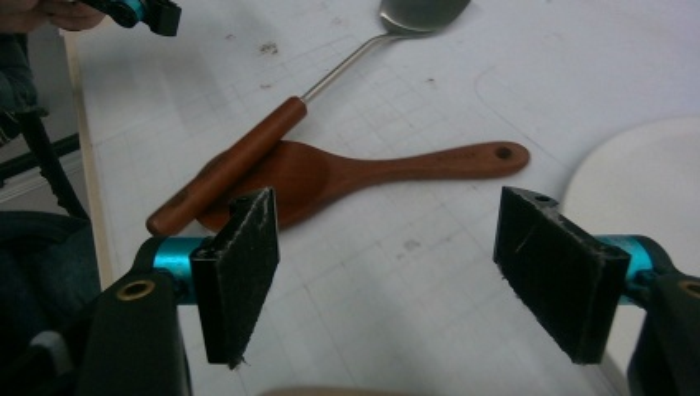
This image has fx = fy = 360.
**If you tore the picture into two strips with a vertical tear separating the handle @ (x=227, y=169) from the thin metal shaft, which strip would the handle be on, the right or left strip?**
left

**Which side edge of the image is the handle not nearer to than the thin metal shaft, left or right?**
right

**Would the thin metal shaft need a longer hook than the handle to pull it in to the camera?**
yes

**If you crop this photo from the bottom edge upward, is the thin metal shaft the last of the two to be cut away, compared with the handle?**
yes

**If an editor dragged the two together until they overlapped, respecting occlusion by depth, which of the handle or the thin metal shaft would get covered?**
the thin metal shaft

